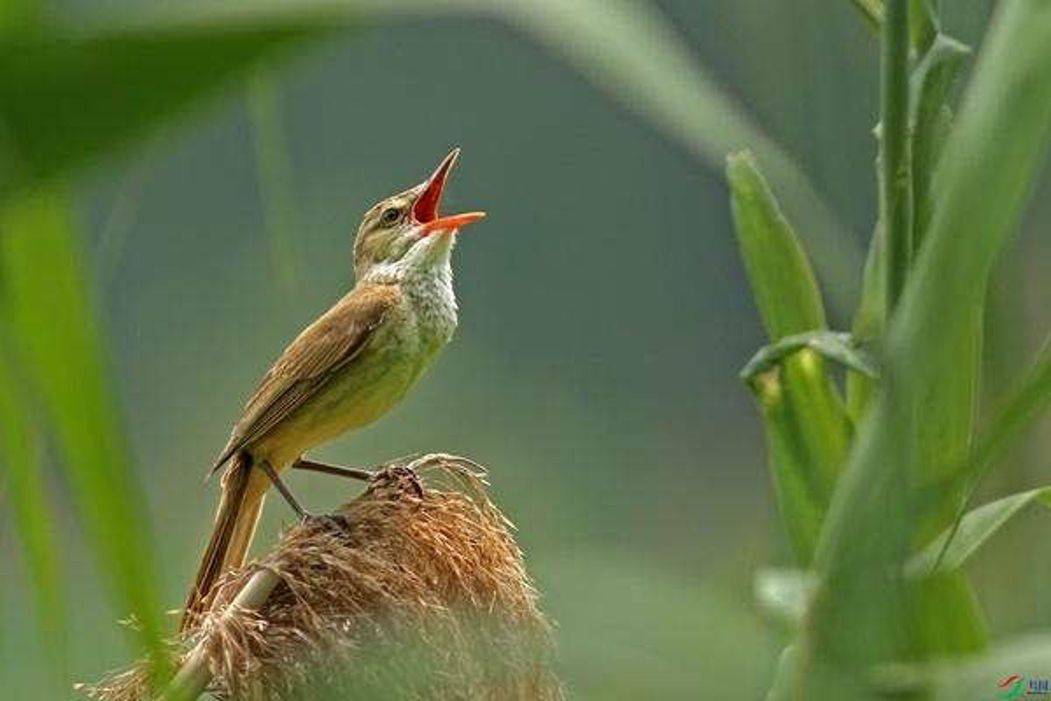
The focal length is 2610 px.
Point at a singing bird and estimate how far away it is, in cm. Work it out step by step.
Location: (342, 363)
Endpoints: (181, 626), (458, 149)
Span in pixels = √((458 − 181)² + (626 − 149)²) = 552 px
Real span ≈ 17.5 cm
Depth = focal length × real span / span in pixels = 2610 × 17.5 / 552 = 82.7 cm
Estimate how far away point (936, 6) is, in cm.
47.4
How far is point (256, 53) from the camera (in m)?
0.364
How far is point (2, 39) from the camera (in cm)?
35.9
